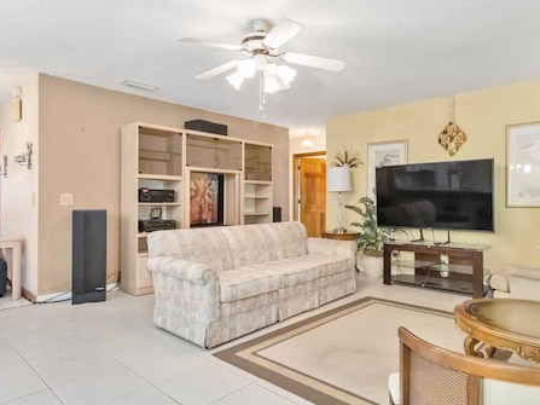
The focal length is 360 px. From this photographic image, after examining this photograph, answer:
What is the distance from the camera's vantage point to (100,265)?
4.10m

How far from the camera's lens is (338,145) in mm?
6081

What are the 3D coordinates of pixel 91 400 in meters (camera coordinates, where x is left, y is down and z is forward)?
(1.00, 1.11, 2.03)

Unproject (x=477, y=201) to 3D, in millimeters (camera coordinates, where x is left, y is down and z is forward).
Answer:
(-2499, -13, 4245)

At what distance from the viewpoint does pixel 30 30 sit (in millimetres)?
3012

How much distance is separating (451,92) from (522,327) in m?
3.66

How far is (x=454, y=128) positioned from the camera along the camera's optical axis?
15.6 feet

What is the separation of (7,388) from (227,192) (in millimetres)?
3766

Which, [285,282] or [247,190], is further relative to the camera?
[247,190]

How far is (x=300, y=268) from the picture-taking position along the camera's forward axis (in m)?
3.52

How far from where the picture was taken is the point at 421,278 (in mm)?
4769

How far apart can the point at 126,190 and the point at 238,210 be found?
1.67 metres

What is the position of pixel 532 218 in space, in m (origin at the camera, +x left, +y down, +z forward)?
(-3.10, 0.19, 4.16)

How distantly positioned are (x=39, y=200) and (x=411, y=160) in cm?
477

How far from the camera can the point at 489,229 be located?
13.6ft

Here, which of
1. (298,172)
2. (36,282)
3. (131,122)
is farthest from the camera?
(298,172)

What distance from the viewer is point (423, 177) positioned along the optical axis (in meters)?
4.68

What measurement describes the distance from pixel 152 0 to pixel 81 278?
2946 millimetres

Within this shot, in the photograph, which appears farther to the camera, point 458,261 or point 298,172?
point 298,172

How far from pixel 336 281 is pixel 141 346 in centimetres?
211

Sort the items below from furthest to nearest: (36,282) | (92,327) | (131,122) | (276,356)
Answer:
(131,122), (36,282), (92,327), (276,356)

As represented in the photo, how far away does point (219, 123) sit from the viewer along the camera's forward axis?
570 cm

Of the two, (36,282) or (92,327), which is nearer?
(92,327)
